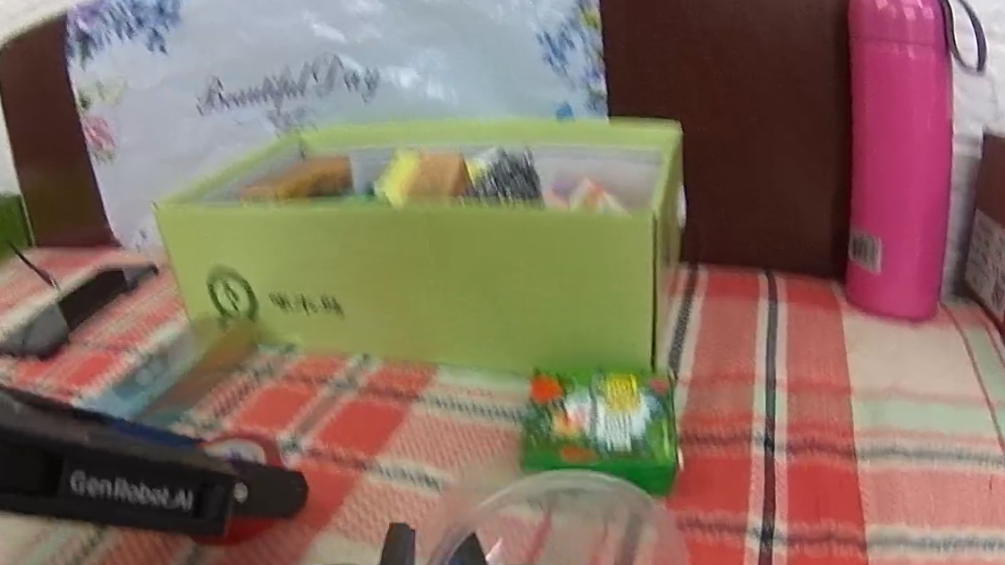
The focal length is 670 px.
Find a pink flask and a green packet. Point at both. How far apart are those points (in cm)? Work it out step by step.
Pink flask: pixel (899, 19), depth ≈ 24.2 cm
Green packet: pixel (611, 422), depth ≈ 25.7 cm
Difference across the image ≈ 26.7 cm
Depth difference = 25.7 - 24.2 = 1.5 cm
Total distance = √(difference across the image² + depth difference²) = √(26.7² + 1.5²) = 26.7 cm
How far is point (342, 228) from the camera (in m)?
0.31
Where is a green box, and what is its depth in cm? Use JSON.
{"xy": [477, 284], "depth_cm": 29.6}
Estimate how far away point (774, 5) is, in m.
0.31
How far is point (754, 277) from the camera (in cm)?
37.6
